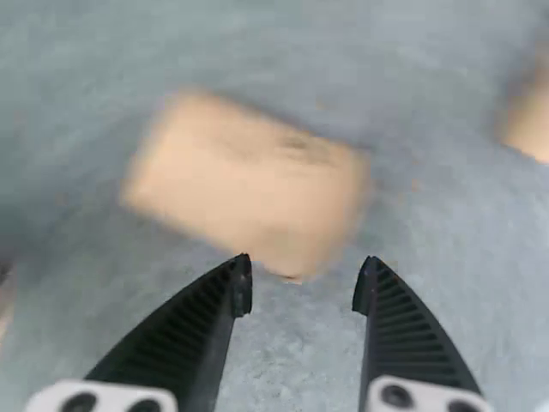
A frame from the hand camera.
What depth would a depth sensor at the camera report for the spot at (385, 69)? 239mm
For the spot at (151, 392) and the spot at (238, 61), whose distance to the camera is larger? The spot at (238, 61)
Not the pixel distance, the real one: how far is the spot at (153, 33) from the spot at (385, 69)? 137mm
